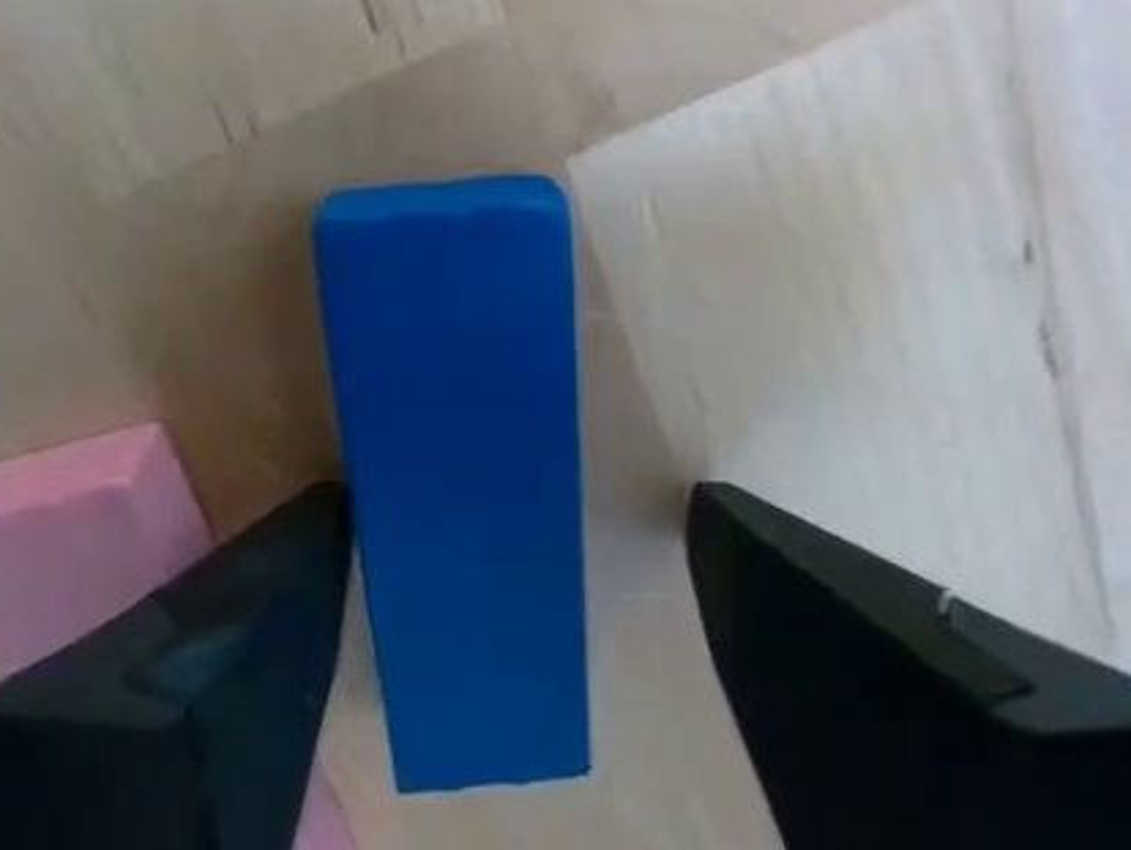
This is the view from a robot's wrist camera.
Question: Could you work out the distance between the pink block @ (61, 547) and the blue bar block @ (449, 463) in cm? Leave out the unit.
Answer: 4

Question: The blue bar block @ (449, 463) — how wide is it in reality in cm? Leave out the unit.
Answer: 2

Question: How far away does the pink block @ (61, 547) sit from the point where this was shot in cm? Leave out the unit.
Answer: 9

